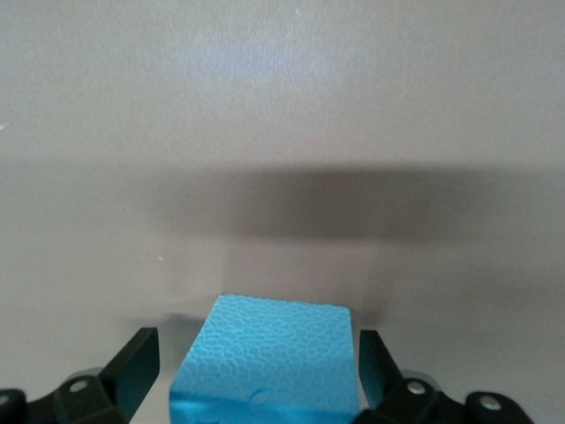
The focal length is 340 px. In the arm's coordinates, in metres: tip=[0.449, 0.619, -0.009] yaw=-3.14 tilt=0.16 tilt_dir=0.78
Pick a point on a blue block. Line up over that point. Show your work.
Blue block: at (269, 359)
Where the gripper would land: (262, 336)
Gap right in the image ~ 0.010 m
Gap up in the image ~ 0.016 m, after correcting for the viewing angle (in raw pixels, the point is below the landing spot)
Image right, in the arm's axes = (cos(yaw), sin(yaw)) = (cos(-3.14), sin(-3.14)) = (-1.000, -0.002)
Image up, in the arm's axes = (-sin(yaw), cos(yaw)) = (0.002, -1.000)
Move = gap right * image right + gap up * image up = 0.010 * (-1.000, -0.002) + 0.016 * (0.002, -1.000) = (-0.010, -0.016) m
Goal = tip + move = (0.449, 0.619) + (-0.010, -0.016) = (0.439, 0.603) m
Length of the move = sqrt((-0.010)**2 + (-0.016)**2) = 0.019 m
Lined up before the move (within 0.02 m)? 0.019 < 0.02, so yes
